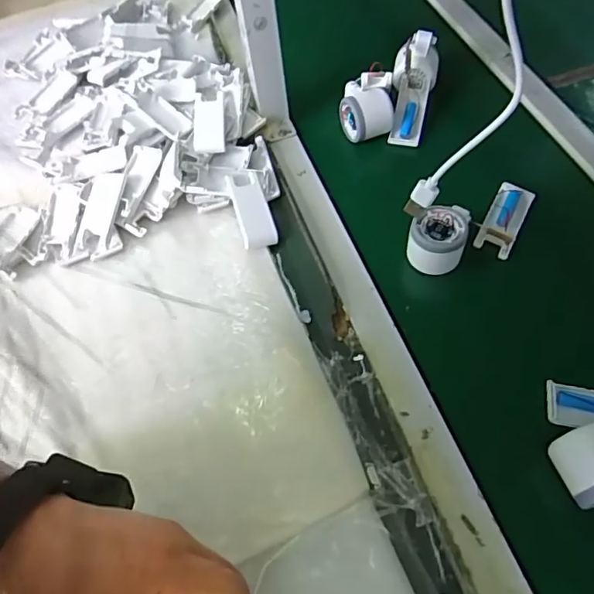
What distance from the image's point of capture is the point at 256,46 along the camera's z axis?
24.60 inches

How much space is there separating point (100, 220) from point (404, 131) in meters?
0.403

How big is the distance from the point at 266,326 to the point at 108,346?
0.173m

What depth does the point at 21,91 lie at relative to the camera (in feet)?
2.621

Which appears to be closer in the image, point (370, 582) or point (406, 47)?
point (370, 582)

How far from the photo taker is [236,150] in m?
0.673

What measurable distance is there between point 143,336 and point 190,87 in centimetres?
35.5

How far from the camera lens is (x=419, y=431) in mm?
487

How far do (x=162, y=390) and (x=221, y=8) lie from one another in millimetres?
705

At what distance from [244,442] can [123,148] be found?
40.7 cm

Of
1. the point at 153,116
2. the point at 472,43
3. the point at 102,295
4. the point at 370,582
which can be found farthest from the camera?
the point at 472,43

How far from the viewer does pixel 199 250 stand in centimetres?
61.9

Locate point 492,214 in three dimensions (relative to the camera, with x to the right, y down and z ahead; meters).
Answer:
(0.223, -0.094, 0.601)

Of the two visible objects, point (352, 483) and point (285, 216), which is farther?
point (285, 216)

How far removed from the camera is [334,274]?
59.0cm

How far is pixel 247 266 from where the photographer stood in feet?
1.959

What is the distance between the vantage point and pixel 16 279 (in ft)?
1.980

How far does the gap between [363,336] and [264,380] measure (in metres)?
0.112

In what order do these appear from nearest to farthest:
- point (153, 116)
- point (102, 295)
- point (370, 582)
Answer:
point (370, 582), point (102, 295), point (153, 116)

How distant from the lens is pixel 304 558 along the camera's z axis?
17.49 inches

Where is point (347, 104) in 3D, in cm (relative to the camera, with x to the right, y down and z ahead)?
(6.6, -25.1, 68.7)

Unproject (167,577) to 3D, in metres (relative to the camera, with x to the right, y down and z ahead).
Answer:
(-0.059, 0.128, 0.241)

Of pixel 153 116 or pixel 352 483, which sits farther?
pixel 153 116
